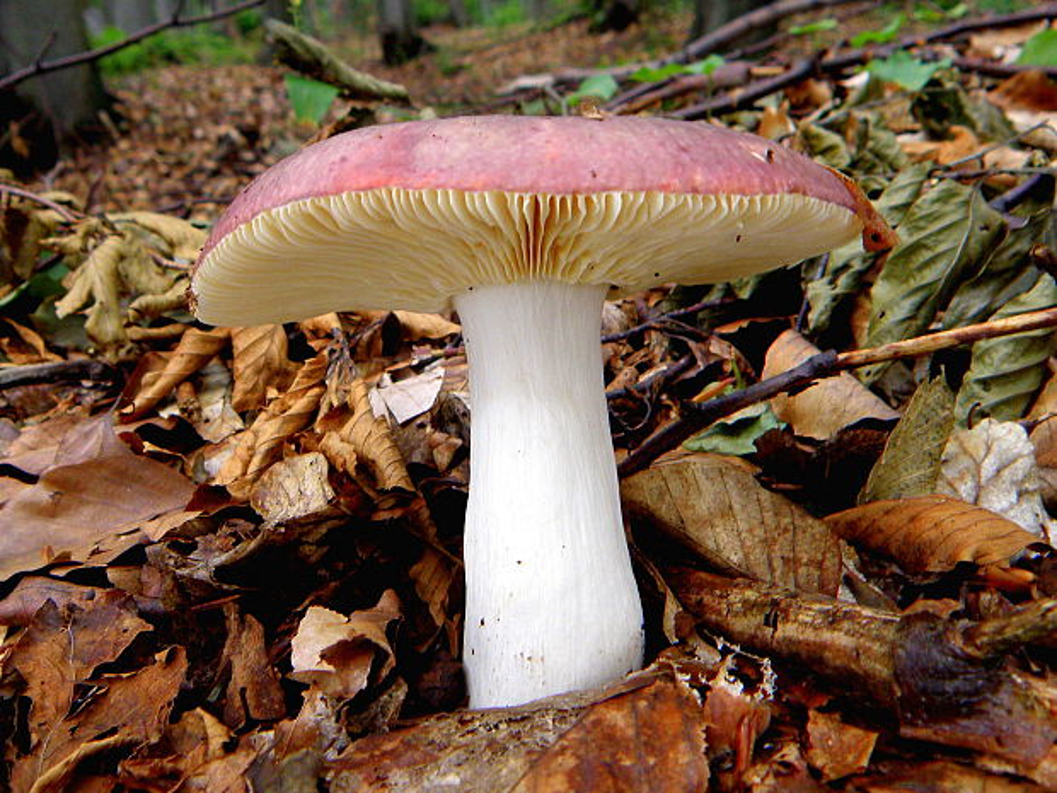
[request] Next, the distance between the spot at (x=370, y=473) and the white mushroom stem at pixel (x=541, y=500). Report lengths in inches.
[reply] Around 1.7 in, point to point.
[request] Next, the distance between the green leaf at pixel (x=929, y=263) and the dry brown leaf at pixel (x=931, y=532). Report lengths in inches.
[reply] Around 2.6 in, point to point.
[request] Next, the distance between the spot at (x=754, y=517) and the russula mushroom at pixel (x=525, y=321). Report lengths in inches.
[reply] Around 2.0 in, point to point.
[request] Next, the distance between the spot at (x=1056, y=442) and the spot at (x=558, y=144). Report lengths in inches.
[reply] Around 4.2 in, point to point.
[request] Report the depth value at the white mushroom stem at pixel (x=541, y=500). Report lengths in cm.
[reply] Estimated at 14.7 cm.
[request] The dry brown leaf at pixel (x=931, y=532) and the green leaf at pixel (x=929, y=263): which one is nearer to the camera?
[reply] The dry brown leaf sits closer.
